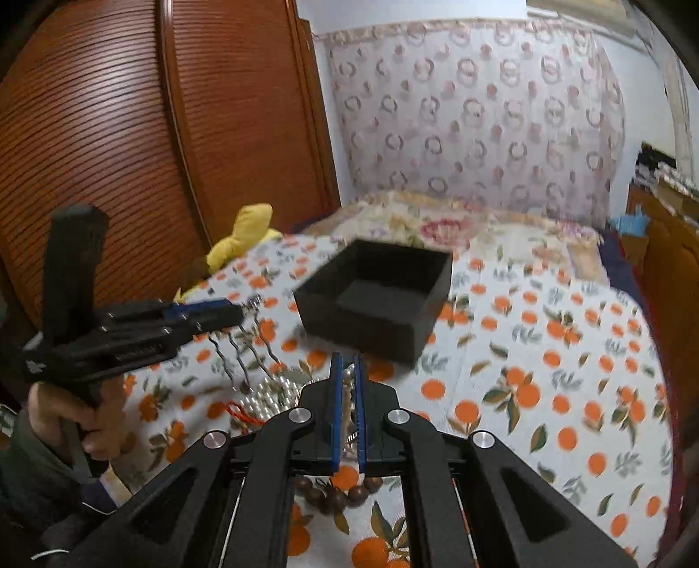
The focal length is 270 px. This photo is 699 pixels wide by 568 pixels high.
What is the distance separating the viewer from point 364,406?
0.08 meters

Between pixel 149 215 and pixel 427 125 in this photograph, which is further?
pixel 427 125

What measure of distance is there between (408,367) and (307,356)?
0.333 feet

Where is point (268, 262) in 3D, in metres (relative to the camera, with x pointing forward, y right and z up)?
(0.456, -0.139, 0.037)

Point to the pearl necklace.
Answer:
(349, 394)

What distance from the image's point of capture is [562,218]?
1.55 metres

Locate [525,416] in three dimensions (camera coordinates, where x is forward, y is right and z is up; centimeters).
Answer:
(17.0, 14.5, -10.7)

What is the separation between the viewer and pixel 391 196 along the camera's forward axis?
4.641ft

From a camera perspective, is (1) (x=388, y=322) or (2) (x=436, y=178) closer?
(1) (x=388, y=322)

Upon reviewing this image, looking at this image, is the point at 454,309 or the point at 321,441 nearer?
the point at 321,441

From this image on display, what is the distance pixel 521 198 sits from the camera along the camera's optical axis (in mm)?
1679

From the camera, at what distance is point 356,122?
1993 millimetres

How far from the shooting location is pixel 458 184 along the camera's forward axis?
189.2 cm

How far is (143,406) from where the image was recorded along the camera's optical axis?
8.83 inches

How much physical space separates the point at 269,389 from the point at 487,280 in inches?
11.47

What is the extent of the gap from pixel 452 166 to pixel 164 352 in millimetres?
2140

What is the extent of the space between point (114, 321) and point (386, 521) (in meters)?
0.25

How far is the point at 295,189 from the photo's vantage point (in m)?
1.22
